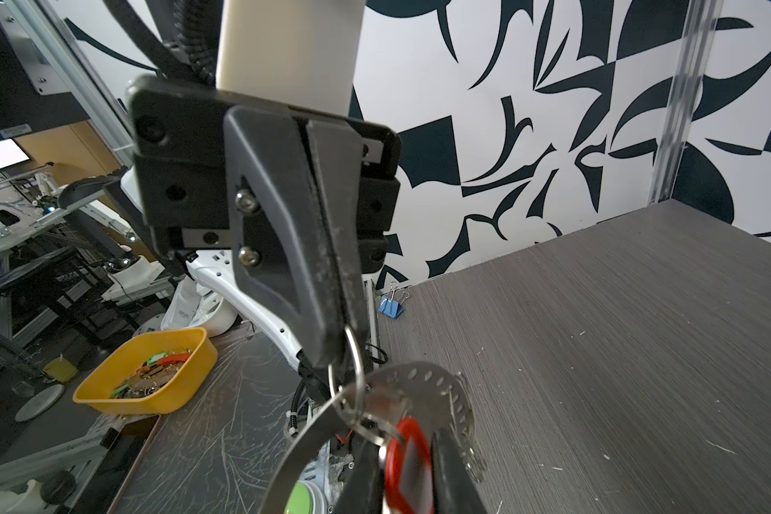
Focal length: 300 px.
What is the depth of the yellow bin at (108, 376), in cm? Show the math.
True size: about 25.3 cm
Edges: (83, 380), (212, 366)
Apparent size = sqrt((212 - 83)^2 + (380 - 366)^2) = 130 px
Depth = focal length * true size / apparent size = 300 * 25.3 / 130 = 58.4 cm
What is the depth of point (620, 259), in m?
0.582
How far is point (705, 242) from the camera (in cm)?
55.8
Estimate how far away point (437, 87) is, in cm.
55.0
